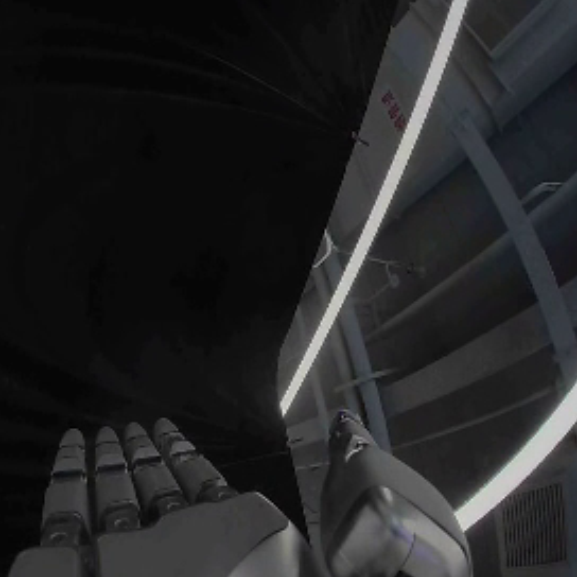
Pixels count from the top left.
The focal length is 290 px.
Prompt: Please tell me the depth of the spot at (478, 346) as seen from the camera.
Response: 6.4 feet

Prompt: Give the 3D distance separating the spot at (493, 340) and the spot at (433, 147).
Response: 4.0 feet

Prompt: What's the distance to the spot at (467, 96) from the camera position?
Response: 5.7 feet

